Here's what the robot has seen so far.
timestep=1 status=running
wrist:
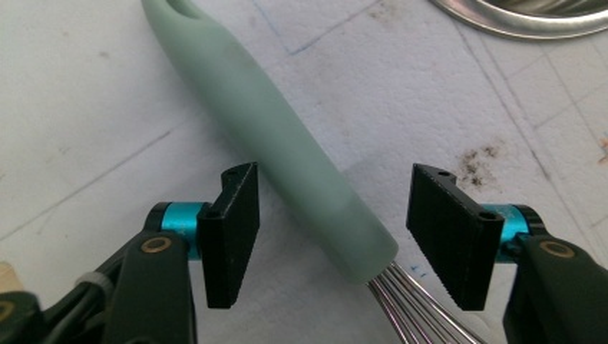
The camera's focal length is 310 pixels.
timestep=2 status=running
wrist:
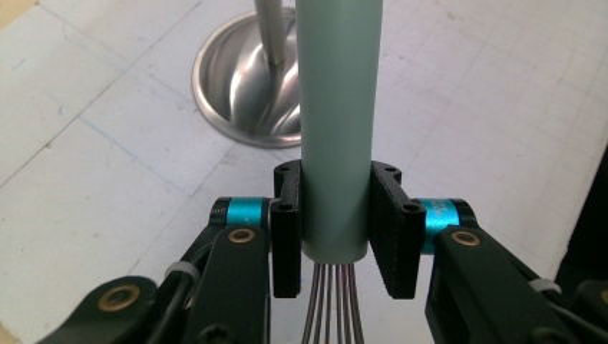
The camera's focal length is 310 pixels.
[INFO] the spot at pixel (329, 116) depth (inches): 3.4
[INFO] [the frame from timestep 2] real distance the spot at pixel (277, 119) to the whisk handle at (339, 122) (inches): 6.8
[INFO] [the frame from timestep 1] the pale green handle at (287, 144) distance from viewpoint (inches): 3.7
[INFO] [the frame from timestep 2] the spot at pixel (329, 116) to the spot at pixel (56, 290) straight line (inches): 9.4
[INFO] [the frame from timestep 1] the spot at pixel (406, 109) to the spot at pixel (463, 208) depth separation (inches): 2.2
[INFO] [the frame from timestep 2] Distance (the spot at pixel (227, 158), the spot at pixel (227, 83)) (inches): 2.7
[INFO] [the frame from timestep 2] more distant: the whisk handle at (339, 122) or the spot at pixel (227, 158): spot at pixel (227, 158)
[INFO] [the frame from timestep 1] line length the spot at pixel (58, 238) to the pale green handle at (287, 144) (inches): 3.9
